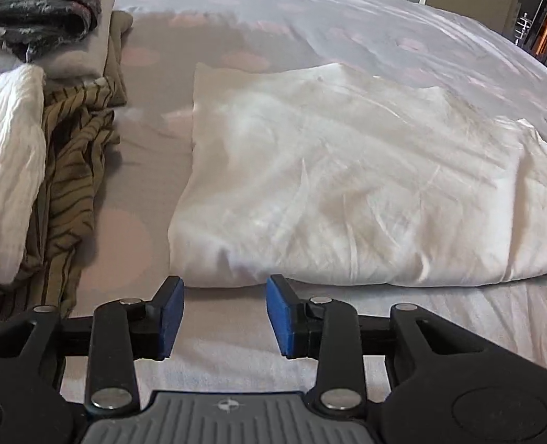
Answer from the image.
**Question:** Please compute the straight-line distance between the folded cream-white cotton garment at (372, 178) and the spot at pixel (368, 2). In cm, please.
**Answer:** 85.2 centimeters

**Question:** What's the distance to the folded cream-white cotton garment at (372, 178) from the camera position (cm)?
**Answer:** 35.7 centimeters

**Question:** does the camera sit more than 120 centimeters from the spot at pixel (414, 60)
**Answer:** no

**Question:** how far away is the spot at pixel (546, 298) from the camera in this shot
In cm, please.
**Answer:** 28.7 centimeters

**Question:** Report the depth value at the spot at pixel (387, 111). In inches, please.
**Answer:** 18.0 inches

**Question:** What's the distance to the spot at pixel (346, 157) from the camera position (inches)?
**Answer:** 14.6 inches

